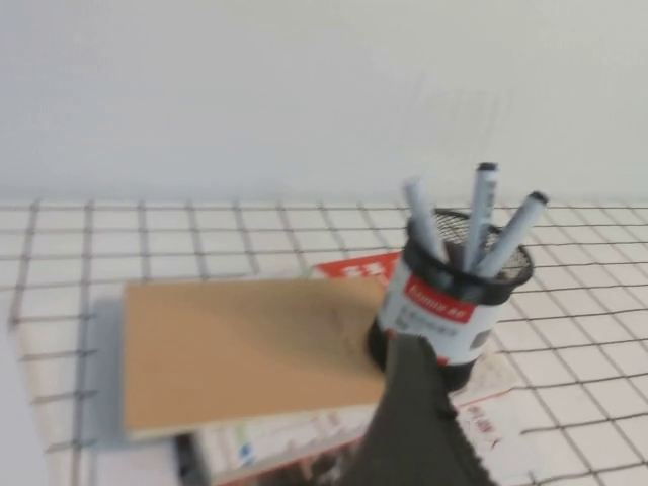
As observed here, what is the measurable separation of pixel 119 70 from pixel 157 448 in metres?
0.315

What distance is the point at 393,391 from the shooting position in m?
0.089

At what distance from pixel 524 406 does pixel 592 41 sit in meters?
0.417

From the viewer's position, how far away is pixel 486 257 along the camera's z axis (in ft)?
1.290

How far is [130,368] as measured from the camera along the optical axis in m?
0.397

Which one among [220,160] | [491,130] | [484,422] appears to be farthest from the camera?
[491,130]

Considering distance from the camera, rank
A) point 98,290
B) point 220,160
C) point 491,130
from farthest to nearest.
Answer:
point 491,130 → point 220,160 → point 98,290

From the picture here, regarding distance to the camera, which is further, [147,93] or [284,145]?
[284,145]

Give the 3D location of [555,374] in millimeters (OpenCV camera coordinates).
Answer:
(190, 99, 497)

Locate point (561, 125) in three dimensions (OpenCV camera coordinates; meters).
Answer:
(0.281, -0.146, 0.715)

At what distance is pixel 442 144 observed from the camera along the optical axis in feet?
2.239

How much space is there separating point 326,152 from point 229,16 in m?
0.174

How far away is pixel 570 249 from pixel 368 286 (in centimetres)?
29.5

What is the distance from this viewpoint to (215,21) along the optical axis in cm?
51.9

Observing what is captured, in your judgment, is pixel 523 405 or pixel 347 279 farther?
pixel 347 279

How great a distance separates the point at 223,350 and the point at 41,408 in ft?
0.388

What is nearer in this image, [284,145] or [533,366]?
[533,366]

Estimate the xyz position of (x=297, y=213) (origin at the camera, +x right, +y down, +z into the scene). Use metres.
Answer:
(-0.023, -0.040, 0.657)

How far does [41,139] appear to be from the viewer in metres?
0.535

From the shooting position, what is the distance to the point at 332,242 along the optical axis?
61.8 cm

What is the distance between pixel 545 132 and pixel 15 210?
22.36 inches

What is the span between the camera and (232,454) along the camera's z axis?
0.364 m

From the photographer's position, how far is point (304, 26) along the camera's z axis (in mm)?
547
